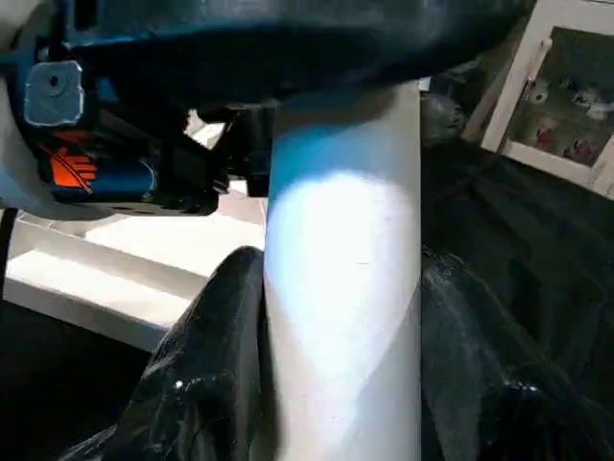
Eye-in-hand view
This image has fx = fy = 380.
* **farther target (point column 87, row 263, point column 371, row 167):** point column 87, row 263
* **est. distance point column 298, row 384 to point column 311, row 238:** 3.4 cm
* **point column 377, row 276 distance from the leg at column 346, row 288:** 0.8 cm
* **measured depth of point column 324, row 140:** 9.5 cm
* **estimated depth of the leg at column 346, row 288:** 8.7 cm
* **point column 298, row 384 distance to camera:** 8.5 cm
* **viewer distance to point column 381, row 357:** 8.6 cm
